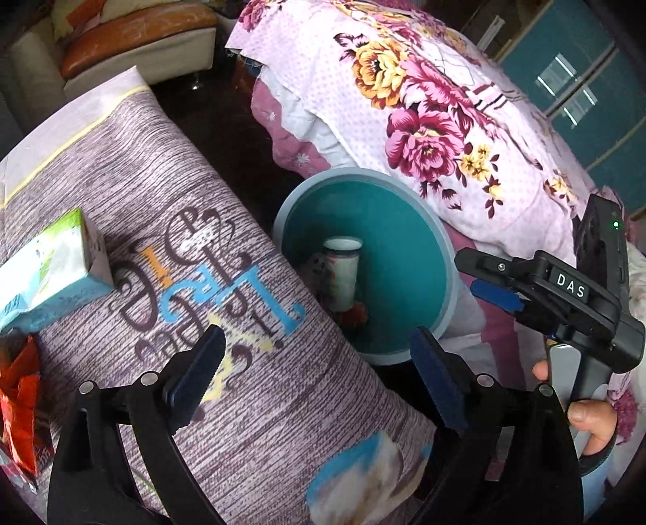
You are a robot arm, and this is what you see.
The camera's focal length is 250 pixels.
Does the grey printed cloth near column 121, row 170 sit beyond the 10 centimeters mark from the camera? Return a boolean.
True
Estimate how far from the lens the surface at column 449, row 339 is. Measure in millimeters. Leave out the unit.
376
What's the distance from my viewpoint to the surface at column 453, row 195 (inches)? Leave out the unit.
11.7
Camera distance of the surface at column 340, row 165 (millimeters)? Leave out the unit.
466
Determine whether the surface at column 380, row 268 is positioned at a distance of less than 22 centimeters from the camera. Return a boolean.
False
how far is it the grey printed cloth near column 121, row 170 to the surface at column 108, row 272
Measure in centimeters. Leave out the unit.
9.7
